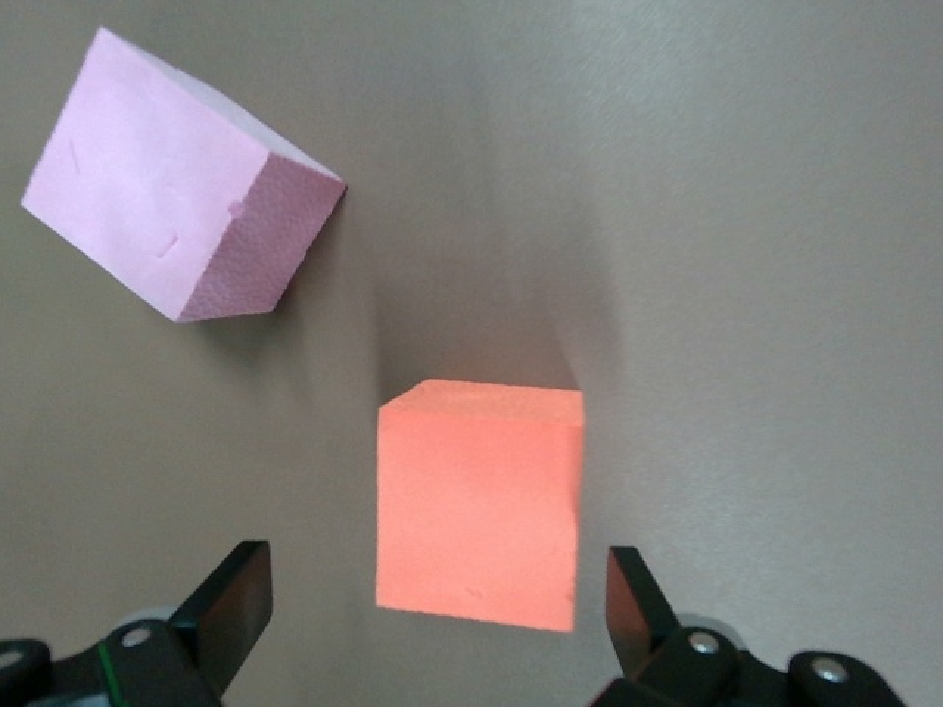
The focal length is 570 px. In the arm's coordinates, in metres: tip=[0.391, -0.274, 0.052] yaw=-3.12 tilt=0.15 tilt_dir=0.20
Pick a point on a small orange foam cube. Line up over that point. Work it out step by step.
Small orange foam cube: pixel (479, 460)
Spot straight below the gripper: (442, 570)
Gap right in the picture ≈ 0.012 m
Gap up in the picture ≈ 0.034 m
Picture right, in the arm's axes = (cos(yaw), sin(yaw)) = (cos(-3.12), sin(-3.12)) = (-1.000, -0.022)
Picture up, in the arm's axes = (-sin(yaw), cos(yaw)) = (0.022, -1.000)
Move = gap right · picture right + gap up · picture up = 0.012 · (-1.000, -0.022) + 0.034 · (0.022, -1.000) = (-0.011, -0.034) m
Goal = tip + move = (0.391, -0.274) + (-0.011, -0.034) = (0.380, -0.308) m
Length of the move = √((-0.011)² + (-0.034)²) = 0.036 m
Lined up before the move (within 0.02 m)? 0.036 ≥ 0.02, so no
